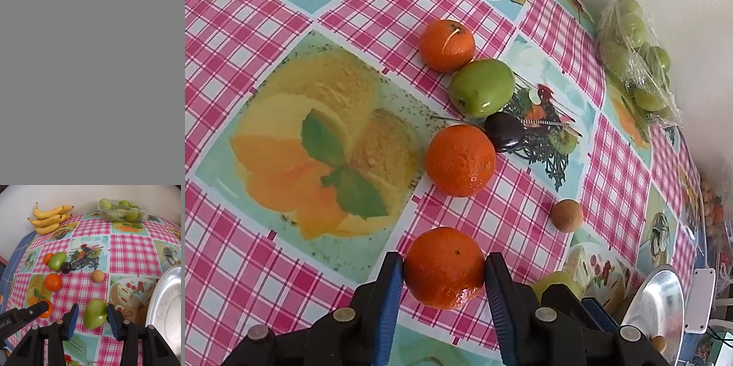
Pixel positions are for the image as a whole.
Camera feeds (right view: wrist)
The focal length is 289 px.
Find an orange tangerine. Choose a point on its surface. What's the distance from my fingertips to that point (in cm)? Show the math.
Where the fingertips would meet: at (440, 262), depth ≈ 13.1 cm
Orange tangerine: at (444, 268), depth ≈ 11.4 cm
Forward = object depth - fingertip depth = 11.4 - 13.1 = -1.7 cm
Right of the fingertips ≈ 0.1 cm
Down from the fingertips ≈ -0.2 cm
Total distance = √(forward² + right² + down²) = √((-1.7)² + 0.1² + (-0.2)²) = 1.7 cm
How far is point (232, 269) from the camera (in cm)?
11.7
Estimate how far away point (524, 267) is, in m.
0.19
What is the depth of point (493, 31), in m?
0.22
